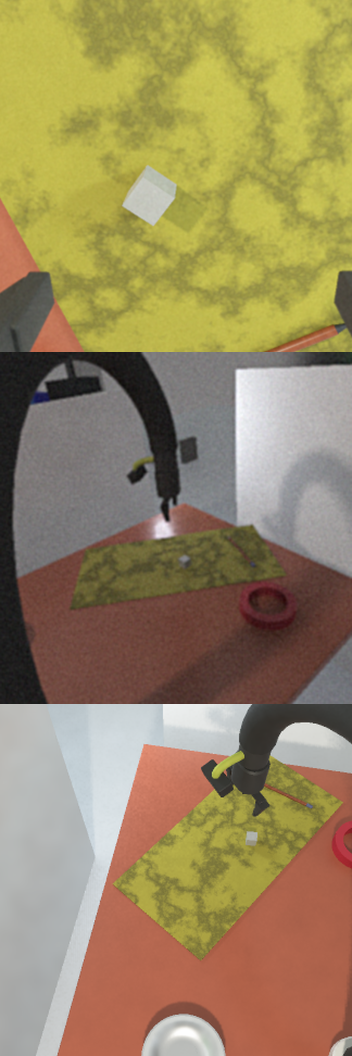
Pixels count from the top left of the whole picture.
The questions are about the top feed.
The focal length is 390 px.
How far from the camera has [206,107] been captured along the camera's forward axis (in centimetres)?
21.8

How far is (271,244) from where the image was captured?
0.25m

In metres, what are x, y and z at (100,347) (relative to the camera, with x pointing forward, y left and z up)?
(0.280, 0.053, -0.123)

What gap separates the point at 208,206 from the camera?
0.783ft

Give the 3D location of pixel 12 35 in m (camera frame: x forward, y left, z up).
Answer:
(0.211, 0.086, 0.074)

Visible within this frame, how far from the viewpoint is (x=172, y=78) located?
214mm

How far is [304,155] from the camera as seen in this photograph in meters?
0.23

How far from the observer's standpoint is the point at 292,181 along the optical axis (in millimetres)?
230

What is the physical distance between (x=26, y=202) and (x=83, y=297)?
75 mm

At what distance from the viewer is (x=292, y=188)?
0.23 metres

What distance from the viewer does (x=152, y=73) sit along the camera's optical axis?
214 millimetres
